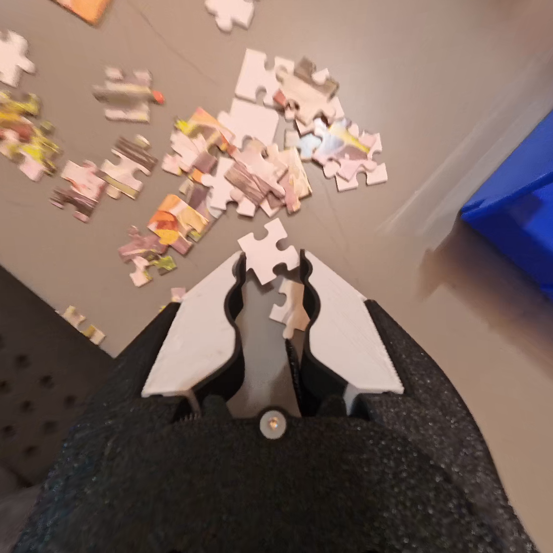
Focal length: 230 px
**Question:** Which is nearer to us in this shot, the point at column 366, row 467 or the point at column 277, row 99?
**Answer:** The point at column 366, row 467

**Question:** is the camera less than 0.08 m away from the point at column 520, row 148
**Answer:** No

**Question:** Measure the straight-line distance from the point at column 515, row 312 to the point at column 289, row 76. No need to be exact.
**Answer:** 0.22 m

